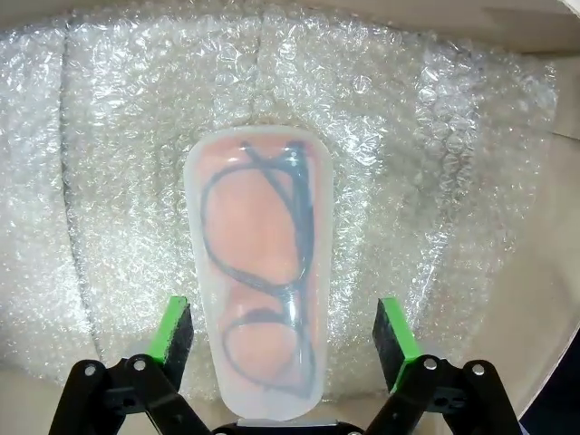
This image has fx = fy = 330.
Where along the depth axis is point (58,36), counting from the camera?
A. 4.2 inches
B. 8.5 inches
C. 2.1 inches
A
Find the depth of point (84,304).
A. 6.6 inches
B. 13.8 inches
A
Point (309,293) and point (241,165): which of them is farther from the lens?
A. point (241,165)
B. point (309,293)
B
